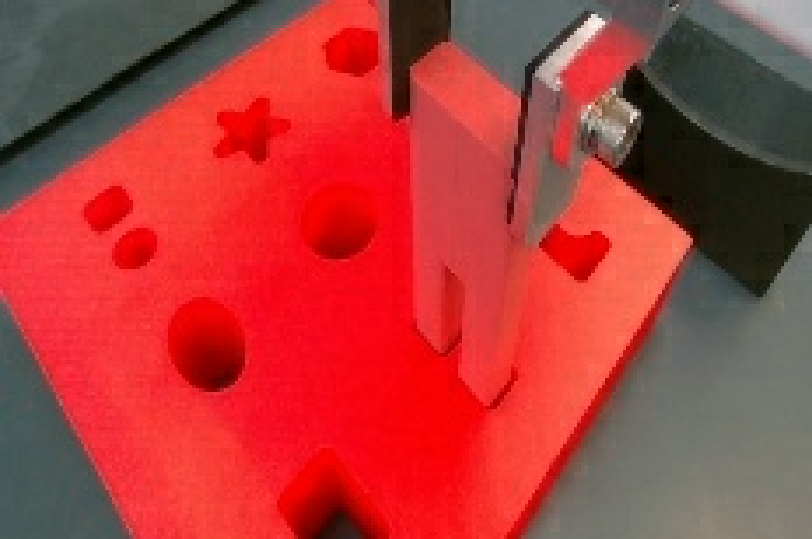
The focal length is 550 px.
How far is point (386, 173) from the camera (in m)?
0.264
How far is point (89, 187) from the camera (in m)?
0.250
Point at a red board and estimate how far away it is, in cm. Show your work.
Pixel: (215, 299)
Edge pixels: (67, 176), (525, 515)
Apparent size = sqrt((525 - 67)**2 + (515 - 176)**2) = 570 px
Real size ~ 23.1 cm
Distance = focal length * real size / apparent size = 550 * 23.1 / 570 = 22.3 cm
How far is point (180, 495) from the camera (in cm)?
18.7
